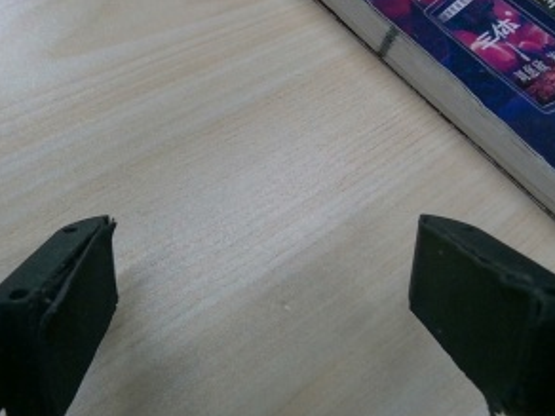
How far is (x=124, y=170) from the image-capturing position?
12.4cm

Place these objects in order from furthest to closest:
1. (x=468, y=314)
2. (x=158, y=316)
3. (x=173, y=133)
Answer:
(x=173, y=133) > (x=158, y=316) > (x=468, y=314)

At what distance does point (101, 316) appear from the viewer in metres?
0.080

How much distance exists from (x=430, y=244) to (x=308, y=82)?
0.275ft

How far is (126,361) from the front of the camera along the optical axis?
0.101m

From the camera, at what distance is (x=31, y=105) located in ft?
0.418

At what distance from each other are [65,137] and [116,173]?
2.2 centimetres

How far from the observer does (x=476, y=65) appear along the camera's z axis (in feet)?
0.501

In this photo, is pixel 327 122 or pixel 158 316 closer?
pixel 158 316

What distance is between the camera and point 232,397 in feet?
0.337

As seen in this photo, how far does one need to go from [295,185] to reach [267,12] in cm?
7.8

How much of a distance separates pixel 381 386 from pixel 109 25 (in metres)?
0.150

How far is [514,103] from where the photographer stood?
0.147 metres

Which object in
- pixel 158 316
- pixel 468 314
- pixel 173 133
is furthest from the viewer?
pixel 173 133

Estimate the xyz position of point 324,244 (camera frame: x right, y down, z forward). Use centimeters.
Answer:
(1.3, 1.1, 12.5)

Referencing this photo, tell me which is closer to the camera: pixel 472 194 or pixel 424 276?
pixel 424 276

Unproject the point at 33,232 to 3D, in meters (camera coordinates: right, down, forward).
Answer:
(-0.069, 0.007, 0.110)

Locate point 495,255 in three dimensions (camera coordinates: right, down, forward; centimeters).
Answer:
(3.8, 0.8, 7.8)

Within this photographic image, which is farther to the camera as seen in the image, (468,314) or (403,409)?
(403,409)

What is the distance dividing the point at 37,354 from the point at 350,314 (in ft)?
0.271

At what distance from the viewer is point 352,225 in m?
0.130

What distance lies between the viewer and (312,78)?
0.153m

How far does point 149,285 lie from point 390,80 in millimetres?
114
